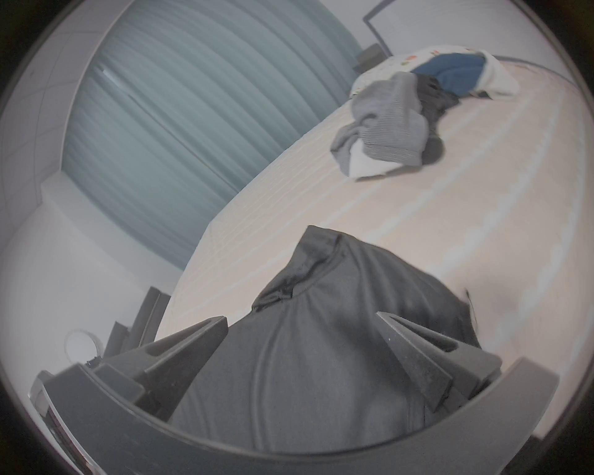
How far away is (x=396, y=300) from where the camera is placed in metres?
0.123

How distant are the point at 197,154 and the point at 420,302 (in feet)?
5.538

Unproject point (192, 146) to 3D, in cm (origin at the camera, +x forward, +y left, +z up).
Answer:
(115.7, 93.1, 81.5)

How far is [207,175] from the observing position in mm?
1339

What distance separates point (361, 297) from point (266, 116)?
1.443 m

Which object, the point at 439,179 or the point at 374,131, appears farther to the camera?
the point at 374,131

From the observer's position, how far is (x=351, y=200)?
0.256 metres

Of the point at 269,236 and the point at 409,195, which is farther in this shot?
the point at 269,236

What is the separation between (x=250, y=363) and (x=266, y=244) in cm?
23.9

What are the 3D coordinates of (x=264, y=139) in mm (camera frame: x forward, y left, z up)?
(1212, 266, 826)

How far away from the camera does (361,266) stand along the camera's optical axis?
6.50 inches

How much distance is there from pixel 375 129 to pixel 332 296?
22.5cm

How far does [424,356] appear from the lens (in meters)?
0.042

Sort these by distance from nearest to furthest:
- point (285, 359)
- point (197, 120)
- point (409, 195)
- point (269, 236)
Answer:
point (285, 359), point (409, 195), point (269, 236), point (197, 120)

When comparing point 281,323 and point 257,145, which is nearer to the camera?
point 281,323

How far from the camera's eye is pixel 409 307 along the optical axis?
0.111 metres

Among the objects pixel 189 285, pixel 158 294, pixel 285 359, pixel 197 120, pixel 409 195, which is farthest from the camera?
pixel 158 294

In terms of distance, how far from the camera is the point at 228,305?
12.25 inches

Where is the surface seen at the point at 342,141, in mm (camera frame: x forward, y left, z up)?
(314, -100, 212)

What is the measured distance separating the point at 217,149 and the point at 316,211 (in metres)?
1.369

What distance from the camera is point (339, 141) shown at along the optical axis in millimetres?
320

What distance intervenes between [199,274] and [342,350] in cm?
65.8

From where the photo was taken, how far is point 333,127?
23.70 inches
